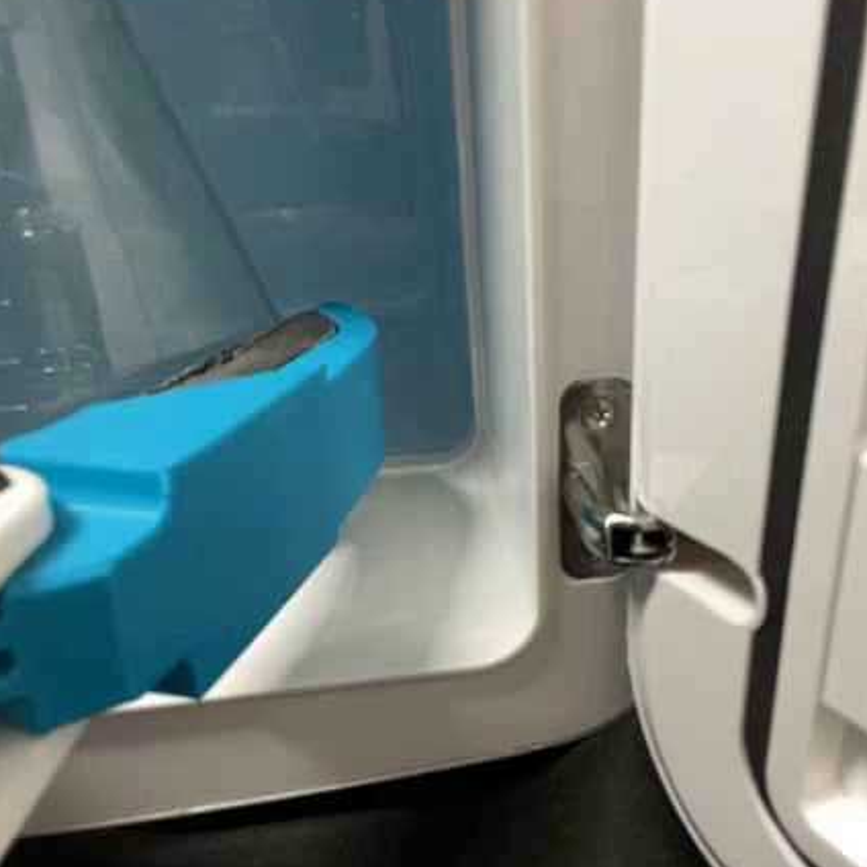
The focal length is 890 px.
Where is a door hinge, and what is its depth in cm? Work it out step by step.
Pixel: (612, 534)
Endpoints: (594, 379), (621, 567)
Size in the image = sqrt((621 - 594)^2 + (567 - 379)^2) = 190 px
True size: about 2.9 cm
Distance from the camera = focal length * true size / size in the image = 890 * 2.9 / 190 = 13.6 cm
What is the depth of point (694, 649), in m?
0.13
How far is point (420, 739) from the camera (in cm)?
16.0
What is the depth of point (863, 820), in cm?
10.9
